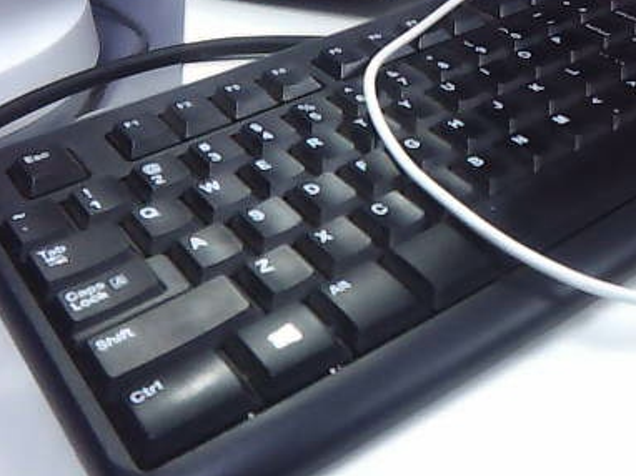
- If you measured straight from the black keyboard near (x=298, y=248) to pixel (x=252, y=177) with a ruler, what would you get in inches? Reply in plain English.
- Approximately 1.4 inches.
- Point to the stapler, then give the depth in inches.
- This photo doesn't show any stapler.
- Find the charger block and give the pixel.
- I can't see the charger block here.
